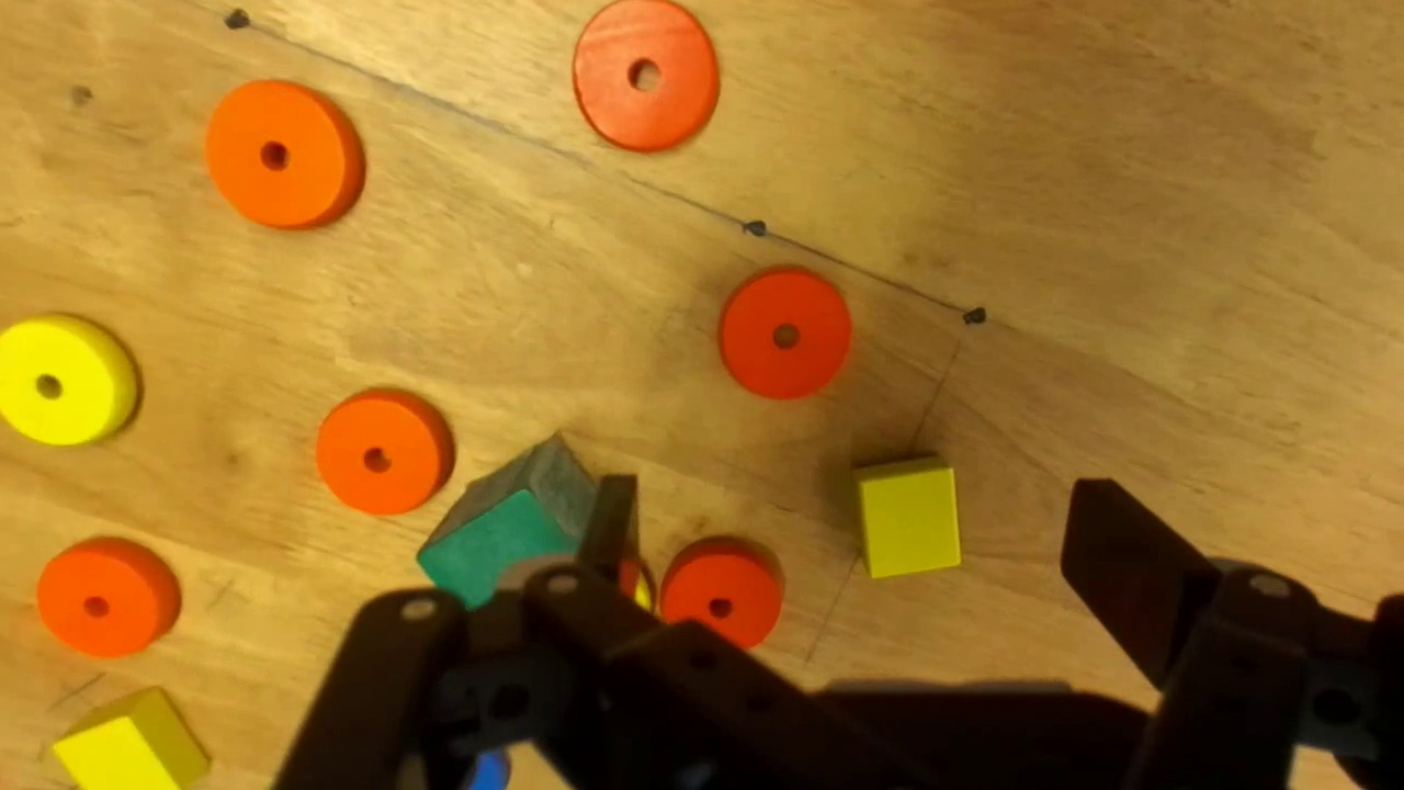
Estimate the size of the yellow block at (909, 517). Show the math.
Real span ≈ 3.4 cm
Edges: (902, 460), (917, 573)
Apparent span = sqrt((917 - 902)^2 + (573 - 460)^2) = 114 px
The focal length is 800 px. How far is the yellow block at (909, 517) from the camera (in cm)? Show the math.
Depth = focal length * real span / apparent span = 800 * 3.4 / 114 = 23.9 cm
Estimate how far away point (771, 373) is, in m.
0.227
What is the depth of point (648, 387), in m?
0.237
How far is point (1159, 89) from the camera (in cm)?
21.0
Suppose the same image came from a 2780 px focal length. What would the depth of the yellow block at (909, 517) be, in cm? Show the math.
Depth = focal length * real span / apparent span = 2780 * 3.4 / 114 = 82.9 cm
